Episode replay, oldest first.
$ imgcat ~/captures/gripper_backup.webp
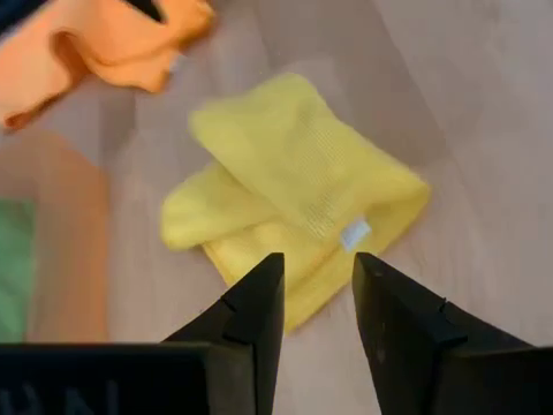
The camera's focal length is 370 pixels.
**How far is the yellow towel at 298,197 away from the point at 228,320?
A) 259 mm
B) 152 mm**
B

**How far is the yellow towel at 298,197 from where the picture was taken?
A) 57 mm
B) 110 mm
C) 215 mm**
C

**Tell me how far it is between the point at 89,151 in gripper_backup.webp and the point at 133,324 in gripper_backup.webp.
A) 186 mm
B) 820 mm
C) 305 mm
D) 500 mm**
A

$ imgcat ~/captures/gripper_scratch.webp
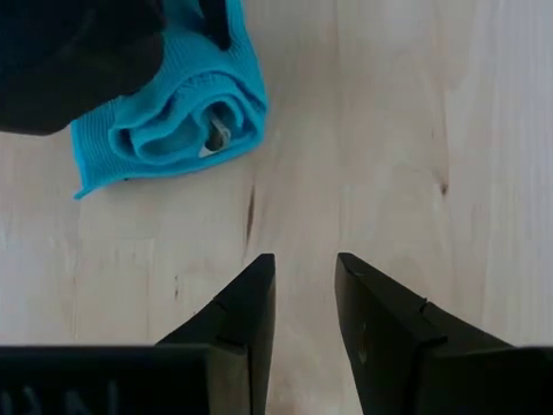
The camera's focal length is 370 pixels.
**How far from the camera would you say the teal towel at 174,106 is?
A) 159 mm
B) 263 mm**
A

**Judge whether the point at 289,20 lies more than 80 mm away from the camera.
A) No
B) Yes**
B

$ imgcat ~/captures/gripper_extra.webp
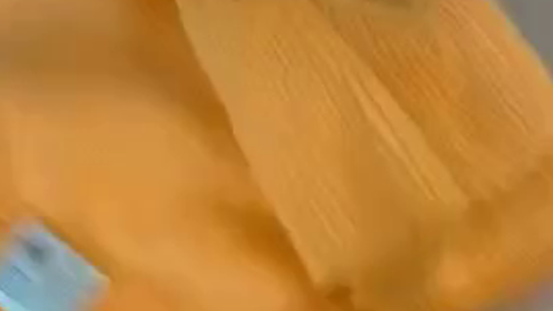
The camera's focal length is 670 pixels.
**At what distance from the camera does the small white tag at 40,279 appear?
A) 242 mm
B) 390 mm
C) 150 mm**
C

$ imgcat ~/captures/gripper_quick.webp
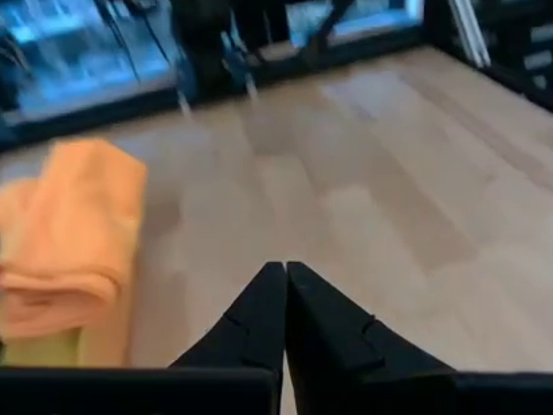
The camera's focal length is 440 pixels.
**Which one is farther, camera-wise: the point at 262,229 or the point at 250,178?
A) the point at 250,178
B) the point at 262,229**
A

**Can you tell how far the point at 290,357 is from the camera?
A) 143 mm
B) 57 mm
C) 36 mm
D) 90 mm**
D

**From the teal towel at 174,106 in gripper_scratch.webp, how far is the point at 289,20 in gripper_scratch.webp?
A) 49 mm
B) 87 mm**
B

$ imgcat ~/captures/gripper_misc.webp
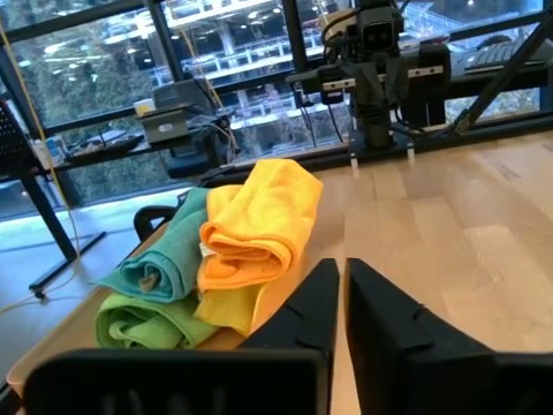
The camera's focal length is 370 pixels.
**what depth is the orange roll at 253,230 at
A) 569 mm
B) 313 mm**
B

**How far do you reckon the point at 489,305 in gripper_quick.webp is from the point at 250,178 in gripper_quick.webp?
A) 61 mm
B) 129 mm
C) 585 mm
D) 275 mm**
D

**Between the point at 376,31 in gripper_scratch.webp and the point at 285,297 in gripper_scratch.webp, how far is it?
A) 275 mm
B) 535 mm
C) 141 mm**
C

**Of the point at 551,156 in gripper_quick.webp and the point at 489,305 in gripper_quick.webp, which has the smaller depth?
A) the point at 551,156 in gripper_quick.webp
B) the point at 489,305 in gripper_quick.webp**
B

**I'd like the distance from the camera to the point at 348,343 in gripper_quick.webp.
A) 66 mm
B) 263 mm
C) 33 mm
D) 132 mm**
A

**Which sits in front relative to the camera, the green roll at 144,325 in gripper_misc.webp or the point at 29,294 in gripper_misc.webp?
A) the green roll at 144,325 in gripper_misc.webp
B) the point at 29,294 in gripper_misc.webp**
A

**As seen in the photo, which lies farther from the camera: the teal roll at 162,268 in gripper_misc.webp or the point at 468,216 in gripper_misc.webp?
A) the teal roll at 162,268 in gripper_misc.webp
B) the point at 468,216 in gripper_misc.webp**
B

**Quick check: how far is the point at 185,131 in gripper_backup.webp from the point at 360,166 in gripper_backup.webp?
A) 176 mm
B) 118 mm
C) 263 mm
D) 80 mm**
A

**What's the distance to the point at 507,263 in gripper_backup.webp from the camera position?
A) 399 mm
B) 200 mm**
B

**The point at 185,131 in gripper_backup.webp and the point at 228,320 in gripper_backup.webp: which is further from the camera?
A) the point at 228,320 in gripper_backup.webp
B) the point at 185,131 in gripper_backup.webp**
B

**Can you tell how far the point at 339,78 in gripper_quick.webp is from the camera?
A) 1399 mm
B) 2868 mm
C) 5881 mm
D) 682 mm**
D

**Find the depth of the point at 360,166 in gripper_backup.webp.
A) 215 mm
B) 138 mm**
A

